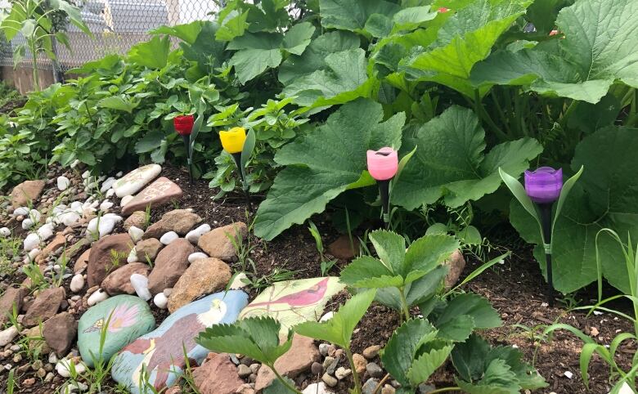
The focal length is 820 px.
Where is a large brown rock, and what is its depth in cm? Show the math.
Pixel: (199, 281)
Endpoints: (168, 302), (226, 264)
Size in pixels = √((226 − 168)² + (302 − 264)²) = 69 px
Real size ≈ 13.0 cm
Distance from the camera = focal length × real size / size in pixels = 820 × 13.0 / 69 = 154.5 cm
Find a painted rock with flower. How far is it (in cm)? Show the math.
Pixel: (117, 329)
Endpoints: (78, 348), (147, 304)
Size in pixels = √((147 − 78)² + (348 − 304)²) = 82 px
Real size ≈ 15.1 cm
Distance from the camera = focal length × real size / size in pixels = 820 × 15.1 / 82 = 151.0 cm
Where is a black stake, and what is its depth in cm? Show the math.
Pixel: (547, 246)
Endpoints: (545, 203), (551, 306)
Size in pixels = √((551 − 545)² + (306 − 203)²) = 103 px
Real size ≈ 15.8 cm
Distance from the camera = focal length × real size / size in pixels = 820 × 15.8 / 103 = 125.8 cm
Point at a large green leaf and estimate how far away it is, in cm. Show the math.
Pixel: (325, 164)
Endpoints: (254, 230), (382, 110)
Size in pixels = √((382 − 254)² + (230 − 110)²) = 175 px
Real size ≈ 32.9 cm
Distance from the camera = focal length × real size / size in pixels = 820 × 32.9 / 175 = 154.2 cm
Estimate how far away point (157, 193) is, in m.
1.82
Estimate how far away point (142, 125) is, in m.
2.02
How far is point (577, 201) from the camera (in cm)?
139.4
